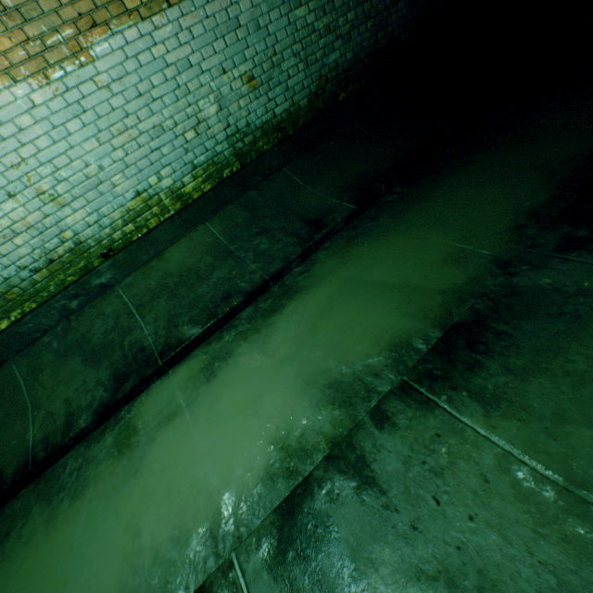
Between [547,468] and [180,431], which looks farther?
[180,431]

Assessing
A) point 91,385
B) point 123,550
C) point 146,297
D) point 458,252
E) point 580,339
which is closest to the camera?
point 580,339

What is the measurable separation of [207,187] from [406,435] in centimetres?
346

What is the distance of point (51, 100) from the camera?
8.74 feet

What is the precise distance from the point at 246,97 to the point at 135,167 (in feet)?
5.04

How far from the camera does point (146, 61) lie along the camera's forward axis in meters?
2.92

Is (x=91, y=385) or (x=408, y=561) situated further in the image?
(x=91, y=385)

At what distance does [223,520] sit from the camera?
169cm

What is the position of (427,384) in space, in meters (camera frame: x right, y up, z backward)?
(0.73, -0.48, -1.64)

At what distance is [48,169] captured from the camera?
2838mm

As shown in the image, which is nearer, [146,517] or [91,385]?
[146,517]

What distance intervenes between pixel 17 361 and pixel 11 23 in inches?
119

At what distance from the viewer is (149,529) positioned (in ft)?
5.96

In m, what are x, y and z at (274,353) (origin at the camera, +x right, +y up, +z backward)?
(-0.18, -0.46, -2.40)

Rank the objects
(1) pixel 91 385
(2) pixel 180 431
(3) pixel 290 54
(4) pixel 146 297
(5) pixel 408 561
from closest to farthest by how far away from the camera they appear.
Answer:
(5) pixel 408 561 → (2) pixel 180 431 → (1) pixel 91 385 → (4) pixel 146 297 → (3) pixel 290 54

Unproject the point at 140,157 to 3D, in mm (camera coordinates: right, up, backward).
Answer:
(-1686, 1506, -3201)

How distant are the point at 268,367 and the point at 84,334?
2.22 m

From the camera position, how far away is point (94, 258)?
11.0ft

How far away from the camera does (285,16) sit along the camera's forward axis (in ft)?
11.3

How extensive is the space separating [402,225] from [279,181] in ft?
5.83

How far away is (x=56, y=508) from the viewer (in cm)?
219

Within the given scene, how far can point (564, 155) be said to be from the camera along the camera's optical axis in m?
2.69

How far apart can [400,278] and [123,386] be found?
259 cm
